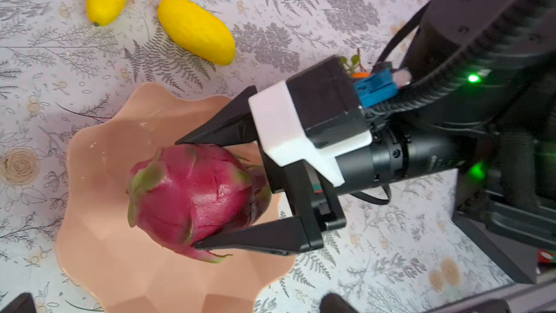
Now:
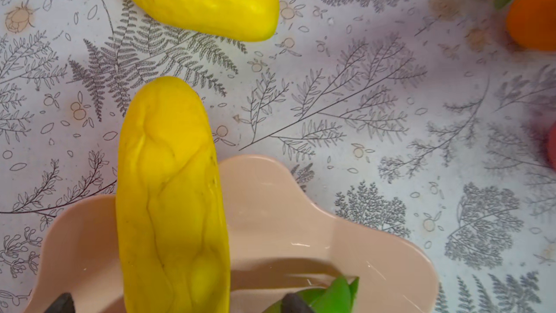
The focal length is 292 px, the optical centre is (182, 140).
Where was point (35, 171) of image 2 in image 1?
[95, 96]
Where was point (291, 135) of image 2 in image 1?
hidden
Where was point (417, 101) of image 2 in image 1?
hidden
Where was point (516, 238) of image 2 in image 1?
hidden
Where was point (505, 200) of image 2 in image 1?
hidden
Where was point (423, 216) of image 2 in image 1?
hidden
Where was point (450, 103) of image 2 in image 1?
hidden
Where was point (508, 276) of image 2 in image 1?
hidden
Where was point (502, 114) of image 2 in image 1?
hidden
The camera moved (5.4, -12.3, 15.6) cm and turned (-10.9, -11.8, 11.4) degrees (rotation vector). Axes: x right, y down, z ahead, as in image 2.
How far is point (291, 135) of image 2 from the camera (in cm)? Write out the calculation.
In image 1: hidden, so can't triangulate
Depth ≈ 21.5 cm
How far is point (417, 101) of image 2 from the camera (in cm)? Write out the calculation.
In image 1: hidden, so can't triangulate
Depth ≈ 22.6 cm
